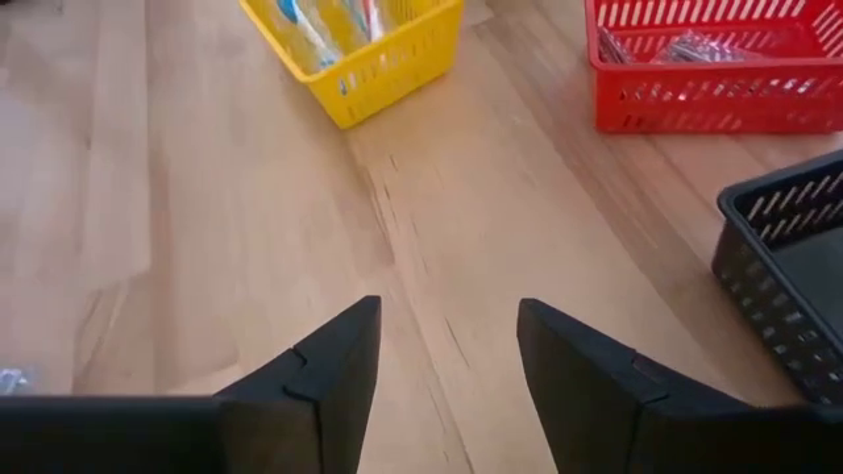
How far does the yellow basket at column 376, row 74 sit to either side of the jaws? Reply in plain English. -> Looks like 36 millimeters left.
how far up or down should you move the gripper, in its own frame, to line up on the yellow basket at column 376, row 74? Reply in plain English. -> It's 58 millimeters up in the gripper's frame.
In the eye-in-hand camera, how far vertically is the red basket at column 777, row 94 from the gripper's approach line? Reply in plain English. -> 50 millimeters up in the tool frame.
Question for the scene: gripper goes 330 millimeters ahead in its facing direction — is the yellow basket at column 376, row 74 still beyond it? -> nope
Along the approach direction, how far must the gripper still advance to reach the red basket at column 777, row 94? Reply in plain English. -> 120 millimeters.
